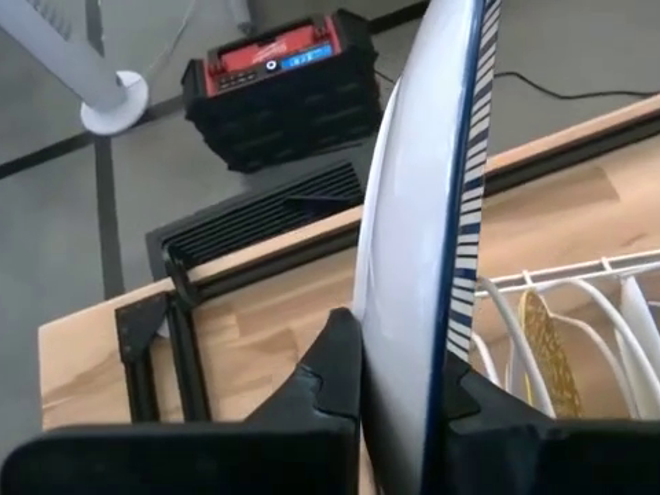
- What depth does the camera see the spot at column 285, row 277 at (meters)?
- 0.471 meters
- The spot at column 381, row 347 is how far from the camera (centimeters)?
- 7.8 centimeters
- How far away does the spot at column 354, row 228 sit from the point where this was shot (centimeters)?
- 46.1 centimeters
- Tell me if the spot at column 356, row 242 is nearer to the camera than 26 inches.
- Yes
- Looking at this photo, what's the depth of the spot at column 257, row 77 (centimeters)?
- 115.3 centimeters
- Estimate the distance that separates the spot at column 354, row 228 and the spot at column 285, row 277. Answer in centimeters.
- 8.8 centimeters
